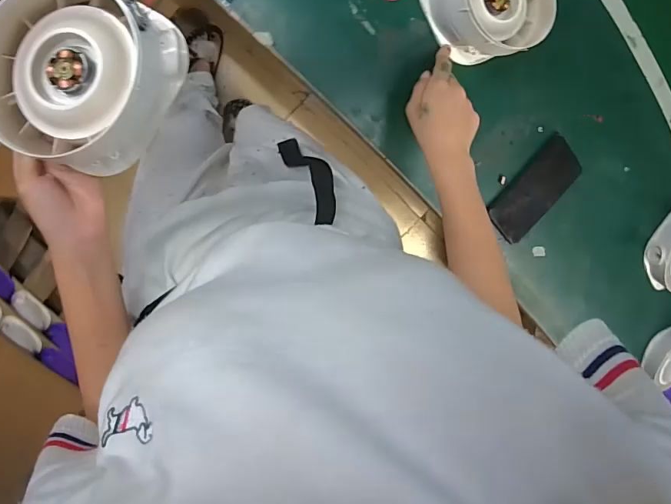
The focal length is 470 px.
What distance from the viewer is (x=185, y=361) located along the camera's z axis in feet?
0.668

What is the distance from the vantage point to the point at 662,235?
26.75 inches

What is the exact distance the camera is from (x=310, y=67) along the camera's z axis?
508mm

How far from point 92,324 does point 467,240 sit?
341mm

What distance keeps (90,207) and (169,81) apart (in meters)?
0.115

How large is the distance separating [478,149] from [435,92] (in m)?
0.138

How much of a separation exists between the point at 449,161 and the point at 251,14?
0.267 metres

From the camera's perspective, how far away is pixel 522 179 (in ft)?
1.980

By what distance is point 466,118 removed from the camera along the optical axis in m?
0.473

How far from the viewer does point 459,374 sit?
195mm

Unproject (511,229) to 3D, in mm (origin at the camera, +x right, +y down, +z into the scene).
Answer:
(247, -27, 629)

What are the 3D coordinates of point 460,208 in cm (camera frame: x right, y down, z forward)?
(12.1, -4.0, 44.4)

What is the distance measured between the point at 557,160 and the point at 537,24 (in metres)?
0.200

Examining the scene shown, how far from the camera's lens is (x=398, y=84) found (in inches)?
21.30

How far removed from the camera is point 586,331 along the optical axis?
0.936 ft

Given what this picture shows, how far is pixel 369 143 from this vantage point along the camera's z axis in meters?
0.550

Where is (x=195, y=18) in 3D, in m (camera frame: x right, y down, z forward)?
(-0.331, -0.561, 1.006)
